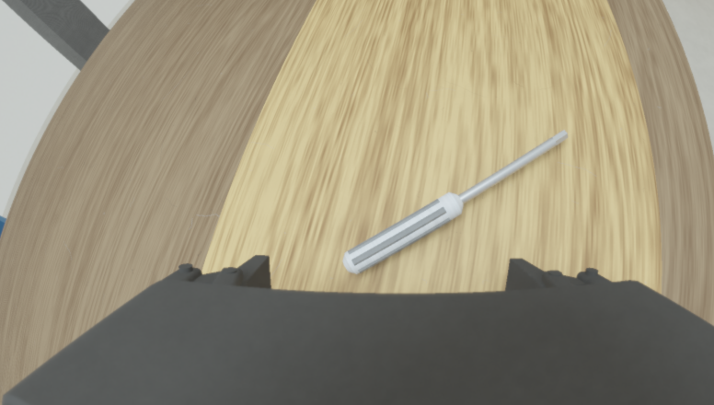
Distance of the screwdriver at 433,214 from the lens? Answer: 16.3 centimeters
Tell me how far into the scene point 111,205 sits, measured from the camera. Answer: 27.5 centimeters
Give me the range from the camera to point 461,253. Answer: 16.4 centimeters
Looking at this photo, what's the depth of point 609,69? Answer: 17.6 centimeters
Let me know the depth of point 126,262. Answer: 23.8 centimeters
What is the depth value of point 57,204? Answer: 32.7 centimeters
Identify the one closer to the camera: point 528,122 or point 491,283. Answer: point 491,283
